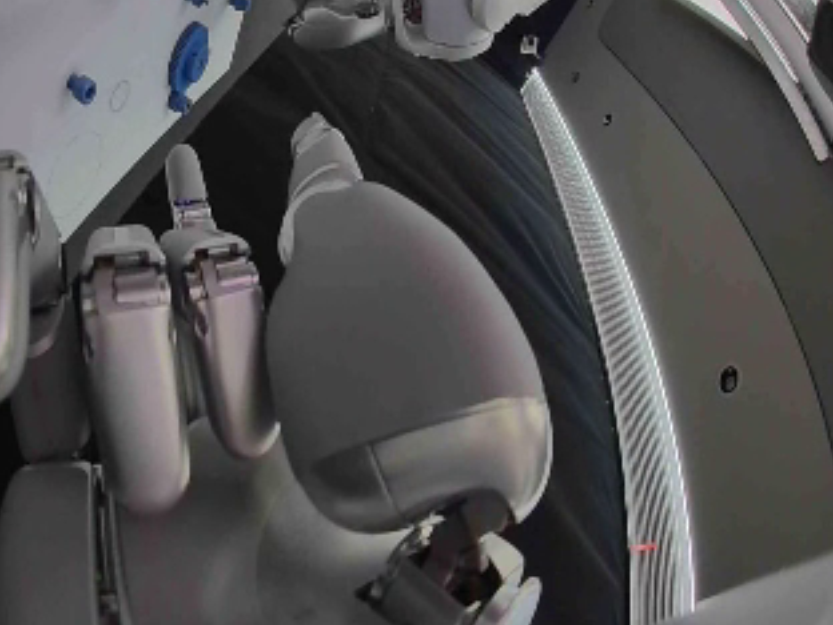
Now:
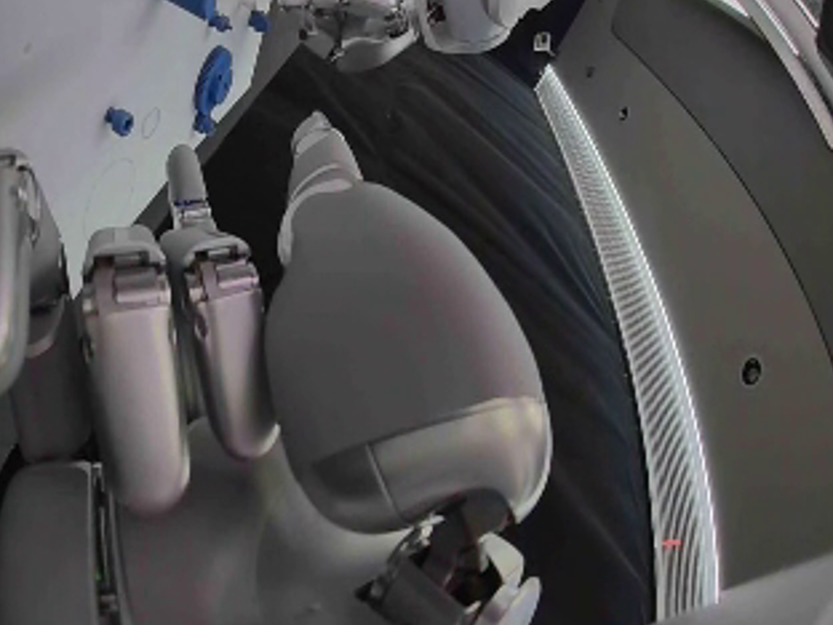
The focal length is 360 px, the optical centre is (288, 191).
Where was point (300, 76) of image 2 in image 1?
[286, 66]
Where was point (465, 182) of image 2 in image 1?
[448, 179]
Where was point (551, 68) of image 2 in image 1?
[537, 71]
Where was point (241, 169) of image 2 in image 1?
[222, 155]
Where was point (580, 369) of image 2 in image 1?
[558, 371]
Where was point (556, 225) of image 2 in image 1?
[537, 227]
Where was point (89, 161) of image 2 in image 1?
[50, 129]
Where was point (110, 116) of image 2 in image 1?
[72, 82]
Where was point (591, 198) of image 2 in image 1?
[573, 202]
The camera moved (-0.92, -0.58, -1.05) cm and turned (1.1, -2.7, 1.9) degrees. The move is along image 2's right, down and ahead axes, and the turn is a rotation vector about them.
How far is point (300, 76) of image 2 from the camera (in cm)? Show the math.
Same point in image 1: (286, 66)
Lens distortion: too large to triangulate
Depth: about 125.0 cm
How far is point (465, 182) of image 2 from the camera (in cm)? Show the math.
Same point in image 1: (448, 179)
Lens distortion: too large to triangulate
Depth: about 135.7 cm
